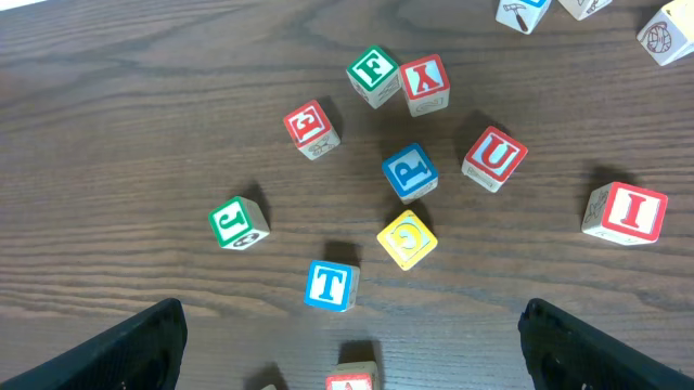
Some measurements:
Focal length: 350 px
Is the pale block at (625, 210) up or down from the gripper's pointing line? down
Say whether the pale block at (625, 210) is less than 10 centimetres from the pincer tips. nope
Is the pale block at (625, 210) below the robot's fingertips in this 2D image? nope
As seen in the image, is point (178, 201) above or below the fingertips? above
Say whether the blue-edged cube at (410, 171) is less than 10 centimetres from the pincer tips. nope
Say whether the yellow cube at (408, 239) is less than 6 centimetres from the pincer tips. nope
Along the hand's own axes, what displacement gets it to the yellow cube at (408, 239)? 3.9 centimetres to the right; 5.7 centimetres down; 12.6 centimetres forward
